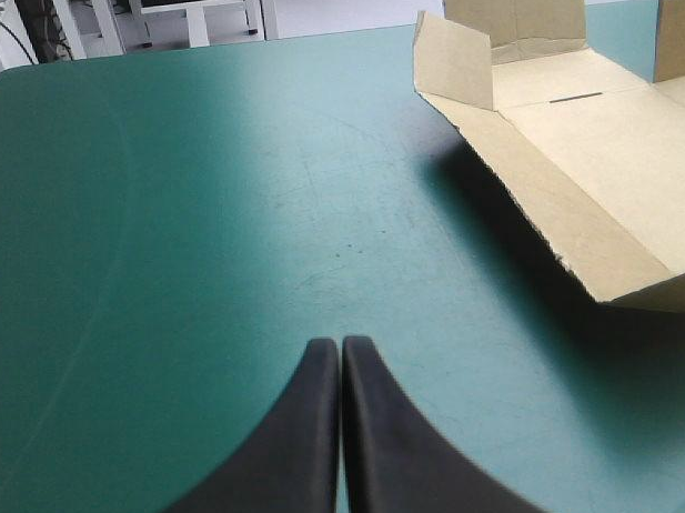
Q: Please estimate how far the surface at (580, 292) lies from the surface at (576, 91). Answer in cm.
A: I'd say 26.8 cm.
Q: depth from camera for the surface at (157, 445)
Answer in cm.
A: Close to 29.2 cm.
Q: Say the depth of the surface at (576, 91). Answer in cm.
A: Somewhere near 53.5 cm.
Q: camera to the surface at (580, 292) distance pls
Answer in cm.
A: Roughly 35.6 cm from the viewpoint.
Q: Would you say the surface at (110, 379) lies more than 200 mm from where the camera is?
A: yes
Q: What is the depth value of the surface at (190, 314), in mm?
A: It's roughly 354 mm from the lens.
